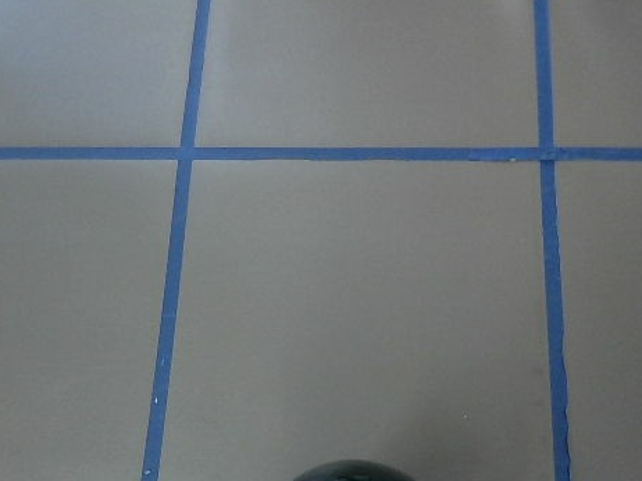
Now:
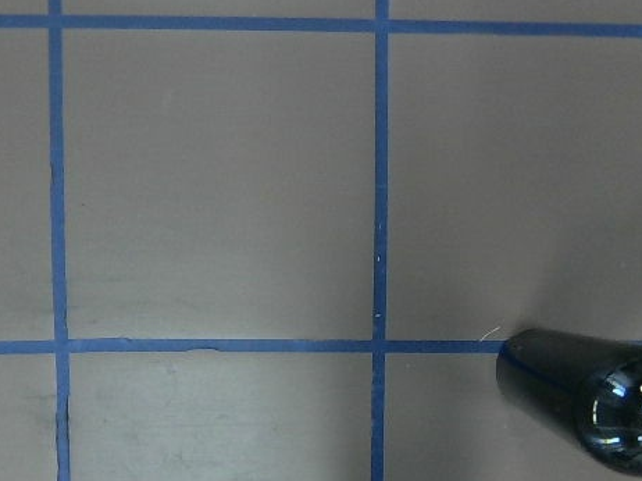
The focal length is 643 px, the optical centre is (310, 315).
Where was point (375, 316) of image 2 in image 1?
[145, 473]
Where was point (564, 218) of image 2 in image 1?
[387, 358]
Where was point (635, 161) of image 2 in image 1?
[473, 293]
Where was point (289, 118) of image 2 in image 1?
[76, 243]
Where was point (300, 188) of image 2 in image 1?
[77, 317]
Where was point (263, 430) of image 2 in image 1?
out of view
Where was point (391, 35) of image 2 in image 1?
[195, 161]
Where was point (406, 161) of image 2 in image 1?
[199, 290]
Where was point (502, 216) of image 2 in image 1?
[309, 353]
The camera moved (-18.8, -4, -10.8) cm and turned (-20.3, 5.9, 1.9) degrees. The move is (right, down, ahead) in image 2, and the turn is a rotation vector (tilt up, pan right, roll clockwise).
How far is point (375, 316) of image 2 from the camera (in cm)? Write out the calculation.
In image 1: (145, 473)
Lens distortion: small
Without the rotation = (145, 473) rotated by (20.3, -5.9, -1.9) degrees = (78, 249)
Disparity in x = 78 − 375 = -297 px
Pixels from centre = 78 − 310 = -232 px
Depth = (focal length × move right − pixels from centre × move ahead) ÷ disparity = (643 × (-18.8) − (-232) × (-10.8)) ÷ (-297) = (-12088.4 − 2505.6) ÷ (-297) = -14594 ÷ (-297) = 49.1 cm
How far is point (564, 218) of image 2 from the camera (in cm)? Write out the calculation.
In image 1: (387, 358)
Lens distortion: small
Without the rotation = (387, 358) rotated by (20.3, -5.9, -1.9) degrees = (319, 124)
Disparity in x = 319 − 564 = -245 px
Pixels from centre = 319 − 310 = 9 px
Depth = (focal length × move right − pixels from centre × move ahead) ÷ disparity = (643 × (-18.8) − 9 × (-10.8)) ÷ (-245) = (-12088.4 − (-97.2)) ÷ (-245) = -11991.2 ÷ (-245) = 48.9 cm
